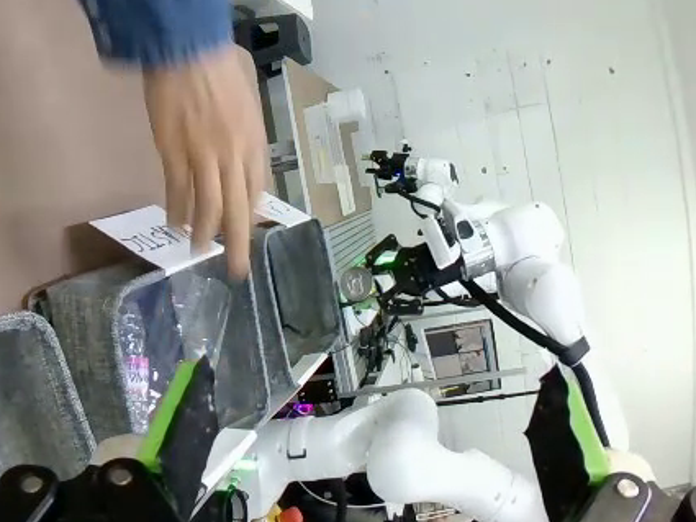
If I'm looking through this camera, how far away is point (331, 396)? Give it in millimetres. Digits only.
2089
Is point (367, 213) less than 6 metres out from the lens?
yes
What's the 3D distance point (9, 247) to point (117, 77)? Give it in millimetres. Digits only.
281
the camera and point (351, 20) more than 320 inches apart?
no
